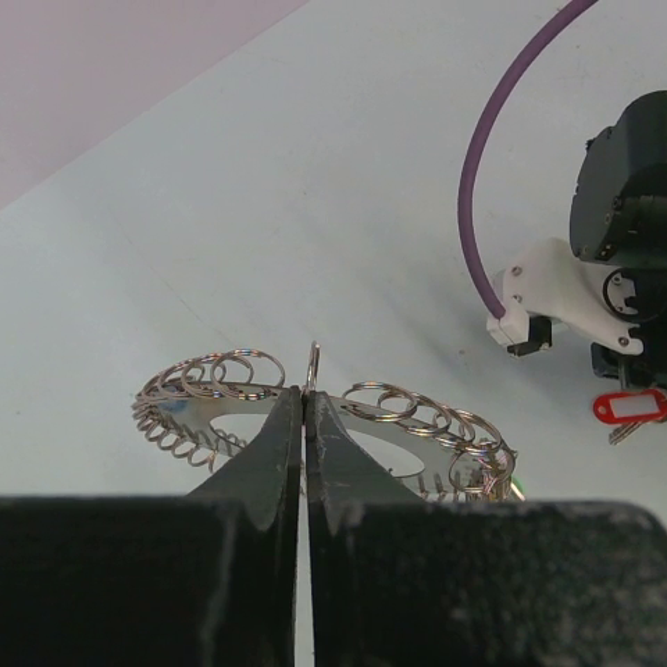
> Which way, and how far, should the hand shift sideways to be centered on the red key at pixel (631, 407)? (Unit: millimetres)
Right 230 mm
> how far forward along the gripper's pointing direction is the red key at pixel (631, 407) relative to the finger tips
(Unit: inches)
4.8 in
